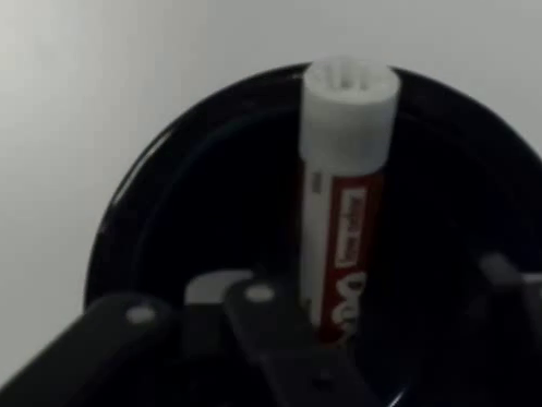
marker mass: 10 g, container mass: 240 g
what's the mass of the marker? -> the marker's mass is 10 g.
Work out how far the red-and-white marker near <345, 211> is from the camera's viewpoint. (in centimetres) -> about 17.5 centimetres
What distance separates pixel <310, 12> from the camera in centimetres? -> about 26.5 centimetres
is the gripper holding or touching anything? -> nothing that's clear to see
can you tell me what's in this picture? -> a white and red marker sits in a dark round container on a pale surface, with dark gripper parts blurry in the foreground.
At what distance from the camera does pixel <257, 107> appear in centimetres? -> about 17.5 centimetres
